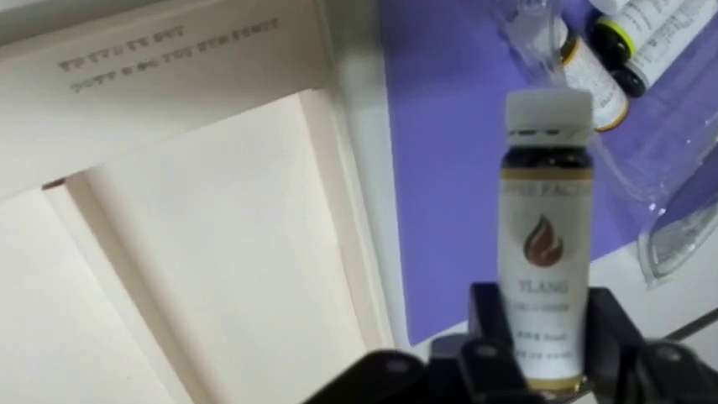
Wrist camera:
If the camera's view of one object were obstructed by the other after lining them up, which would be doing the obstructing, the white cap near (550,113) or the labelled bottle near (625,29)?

the white cap

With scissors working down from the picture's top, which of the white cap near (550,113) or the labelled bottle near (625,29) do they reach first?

the labelled bottle

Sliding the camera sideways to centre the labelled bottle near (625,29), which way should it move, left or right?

right

